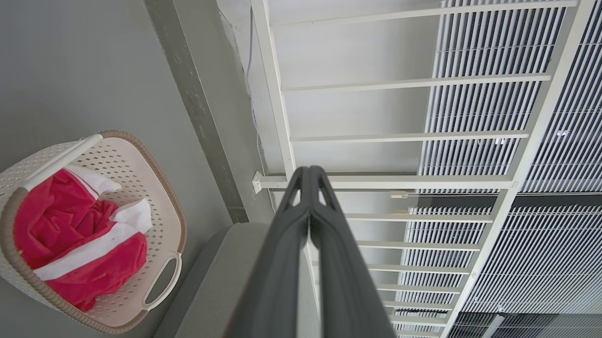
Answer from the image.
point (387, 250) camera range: 1256 mm.
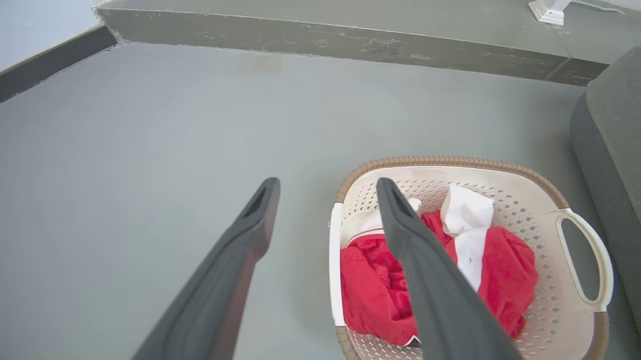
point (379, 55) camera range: 523 mm.
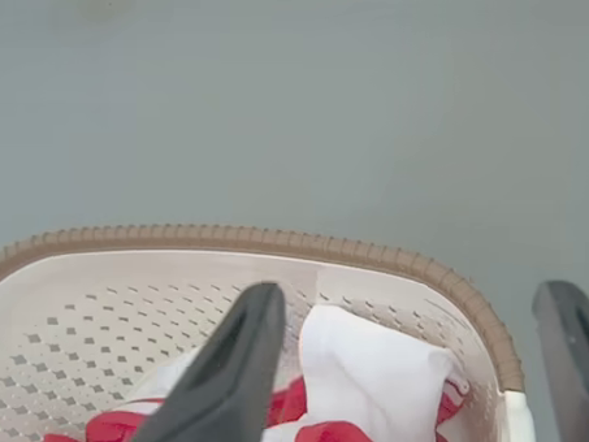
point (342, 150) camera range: 463 mm.
